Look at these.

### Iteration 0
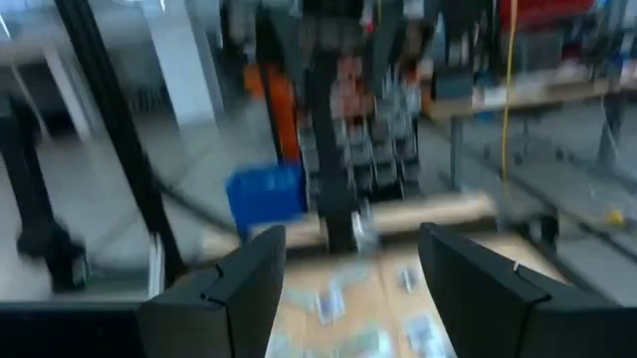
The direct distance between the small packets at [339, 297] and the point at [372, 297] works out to 6 cm.

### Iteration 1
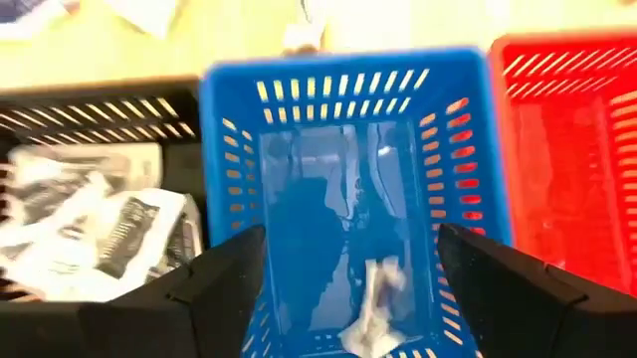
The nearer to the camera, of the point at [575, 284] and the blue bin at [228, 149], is the point at [575, 284].
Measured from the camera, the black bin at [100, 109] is 13 cm away.
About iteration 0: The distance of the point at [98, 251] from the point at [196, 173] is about 162 cm.

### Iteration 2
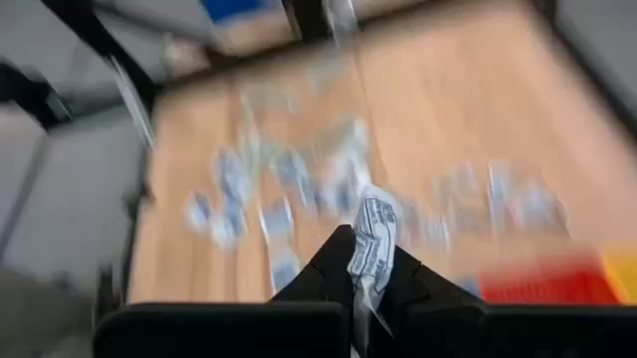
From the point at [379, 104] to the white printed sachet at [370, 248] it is 47 cm.
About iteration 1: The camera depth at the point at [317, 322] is 17 cm.
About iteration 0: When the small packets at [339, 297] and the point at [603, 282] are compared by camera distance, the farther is the point at [603, 282].
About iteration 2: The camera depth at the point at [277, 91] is 60 cm.
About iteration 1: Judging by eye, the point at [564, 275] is 7 cm from the camera.
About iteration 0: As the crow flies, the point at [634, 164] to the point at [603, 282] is 169 cm.
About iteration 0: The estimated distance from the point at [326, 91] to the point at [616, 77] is 264 cm.
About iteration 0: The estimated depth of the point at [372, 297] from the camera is 57 cm.
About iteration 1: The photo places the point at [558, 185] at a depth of 18 cm.
